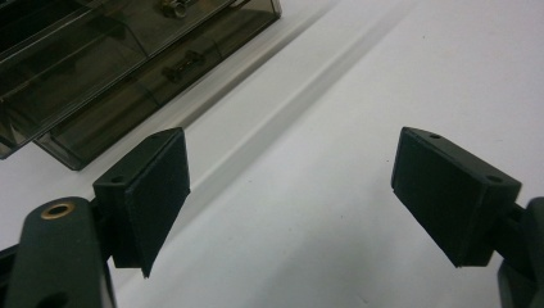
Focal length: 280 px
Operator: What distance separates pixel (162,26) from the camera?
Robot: I'd estimate 8.3 inches.
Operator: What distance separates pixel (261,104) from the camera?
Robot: I'd estimate 8.0 inches.
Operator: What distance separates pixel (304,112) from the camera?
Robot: I'd estimate 7.3 inches.
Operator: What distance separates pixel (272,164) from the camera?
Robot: I'd estimate 6.5 inches.
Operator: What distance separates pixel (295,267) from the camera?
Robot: I'd estimate 4.8 inches.
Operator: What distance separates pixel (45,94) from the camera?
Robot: I'd estimate 7.1 inches.
